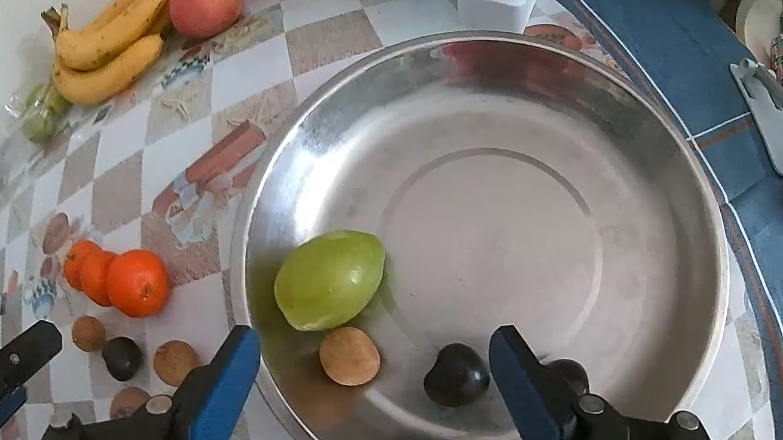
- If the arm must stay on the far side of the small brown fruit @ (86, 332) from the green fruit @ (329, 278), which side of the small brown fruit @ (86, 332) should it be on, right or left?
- Left
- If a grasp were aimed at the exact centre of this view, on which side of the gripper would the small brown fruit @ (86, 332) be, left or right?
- Left
